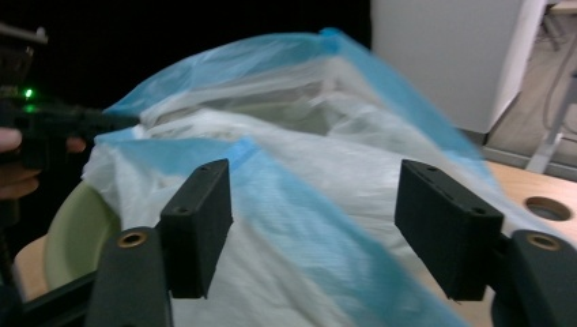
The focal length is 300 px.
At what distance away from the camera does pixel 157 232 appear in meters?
0.067

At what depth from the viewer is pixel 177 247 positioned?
71mm

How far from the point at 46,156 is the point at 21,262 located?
0.296m

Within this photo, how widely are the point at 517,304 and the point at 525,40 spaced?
2148mm

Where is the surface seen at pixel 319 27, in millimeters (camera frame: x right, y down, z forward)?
(160, -692, 1512)

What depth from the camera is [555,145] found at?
5.022ft

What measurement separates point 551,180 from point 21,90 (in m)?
0.645

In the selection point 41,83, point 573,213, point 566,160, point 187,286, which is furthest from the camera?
point 566,160

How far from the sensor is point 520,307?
61 mm

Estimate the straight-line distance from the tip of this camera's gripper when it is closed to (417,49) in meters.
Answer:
1.807

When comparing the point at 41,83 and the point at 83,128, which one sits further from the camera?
the point at 41,83

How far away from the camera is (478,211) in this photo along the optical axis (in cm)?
7.1

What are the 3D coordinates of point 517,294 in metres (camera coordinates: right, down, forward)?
(0.048, 0.028, 0.062)

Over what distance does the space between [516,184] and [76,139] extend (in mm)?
552

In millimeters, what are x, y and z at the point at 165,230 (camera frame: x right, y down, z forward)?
(-29, 16, 70)

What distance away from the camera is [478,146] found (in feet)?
5.355

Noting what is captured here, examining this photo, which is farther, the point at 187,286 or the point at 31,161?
the point at 31,161

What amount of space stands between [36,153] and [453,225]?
0.281 metres

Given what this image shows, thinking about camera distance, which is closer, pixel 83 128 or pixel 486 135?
pixel 83 128

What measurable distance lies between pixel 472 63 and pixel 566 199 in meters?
1.383

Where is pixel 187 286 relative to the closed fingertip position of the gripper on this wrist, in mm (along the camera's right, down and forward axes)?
(-34, 24, -39)

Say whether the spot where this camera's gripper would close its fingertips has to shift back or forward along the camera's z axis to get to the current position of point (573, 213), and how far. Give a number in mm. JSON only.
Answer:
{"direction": "forward", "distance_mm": 266}

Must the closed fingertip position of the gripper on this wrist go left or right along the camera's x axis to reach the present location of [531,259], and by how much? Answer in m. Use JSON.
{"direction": "right", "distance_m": 0.040}

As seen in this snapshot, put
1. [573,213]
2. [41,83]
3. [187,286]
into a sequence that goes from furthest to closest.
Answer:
[41,83] → [573,213] → [187,286]

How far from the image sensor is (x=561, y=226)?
361 millimetres

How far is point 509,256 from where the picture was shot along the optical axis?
0.065m

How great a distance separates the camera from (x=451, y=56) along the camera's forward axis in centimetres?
156.2
